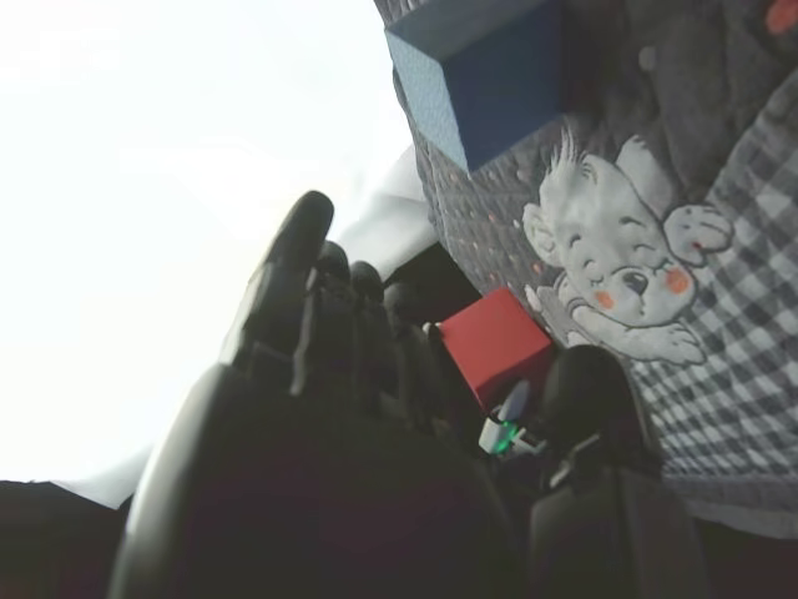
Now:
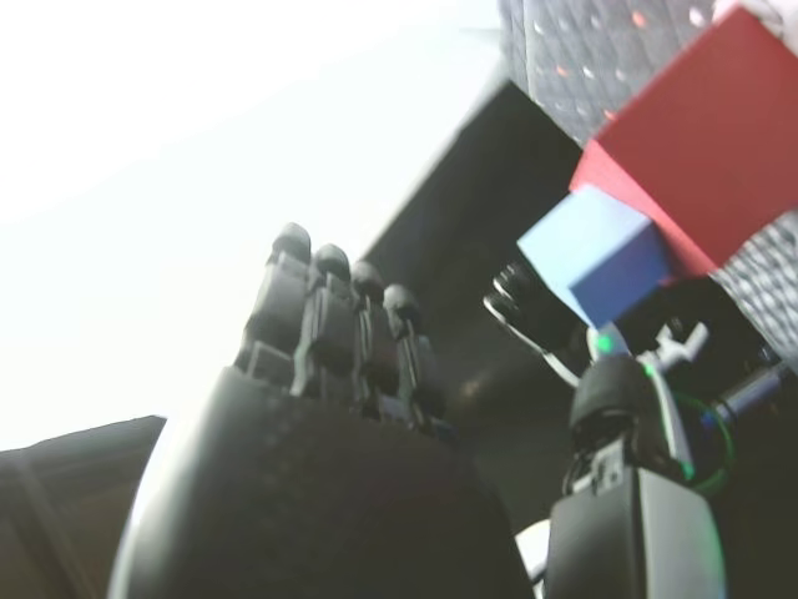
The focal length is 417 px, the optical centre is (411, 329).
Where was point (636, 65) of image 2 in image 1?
[497, 246]
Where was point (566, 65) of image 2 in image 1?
[463, 238]
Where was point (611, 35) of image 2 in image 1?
[481, 224]
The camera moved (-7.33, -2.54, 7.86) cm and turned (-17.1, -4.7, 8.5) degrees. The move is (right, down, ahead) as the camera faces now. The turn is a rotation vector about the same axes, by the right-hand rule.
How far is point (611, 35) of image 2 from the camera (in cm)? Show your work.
Match in image 1: (481, 224)
Lens distortion: too large to triangulate
Estimated depth ≈ 32.0 cm
